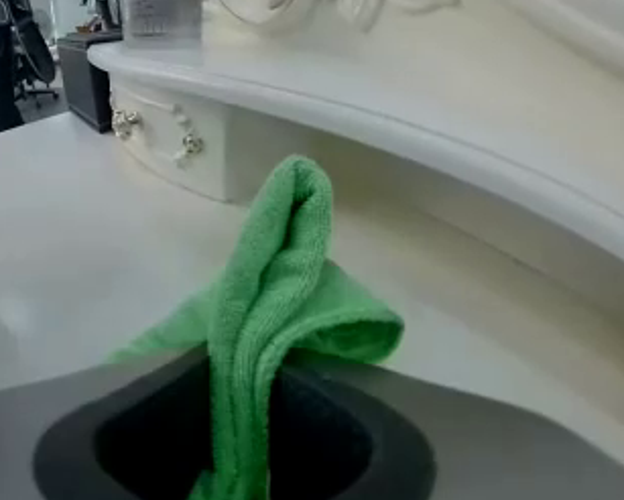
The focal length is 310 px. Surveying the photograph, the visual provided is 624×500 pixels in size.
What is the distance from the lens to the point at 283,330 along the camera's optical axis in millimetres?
95

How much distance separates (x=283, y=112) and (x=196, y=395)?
4.21 inches

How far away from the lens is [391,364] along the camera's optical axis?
0.14 m

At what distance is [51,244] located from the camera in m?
0.14

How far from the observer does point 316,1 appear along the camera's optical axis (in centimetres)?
18.7

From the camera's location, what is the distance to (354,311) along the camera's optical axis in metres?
0.10

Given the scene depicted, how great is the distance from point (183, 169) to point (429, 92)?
0.17 metres

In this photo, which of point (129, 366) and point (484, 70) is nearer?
point (129, 366)

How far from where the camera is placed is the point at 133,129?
18.2cm

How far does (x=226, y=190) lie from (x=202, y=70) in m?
0.08

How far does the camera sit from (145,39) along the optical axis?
16.6cm

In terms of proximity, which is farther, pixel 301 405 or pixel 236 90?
pixel 236 90

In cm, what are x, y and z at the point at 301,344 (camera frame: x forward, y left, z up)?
(10.0, 0.3, -3.1)

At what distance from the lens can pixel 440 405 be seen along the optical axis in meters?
0.07

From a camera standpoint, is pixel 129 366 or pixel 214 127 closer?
pixel 129 366

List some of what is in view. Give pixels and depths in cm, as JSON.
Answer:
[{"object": "soft green microfibre cloth", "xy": [273, 293], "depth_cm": 9.7}]

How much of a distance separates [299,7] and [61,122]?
0.30 metres

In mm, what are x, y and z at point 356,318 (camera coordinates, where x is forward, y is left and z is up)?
(106, -15, -23)
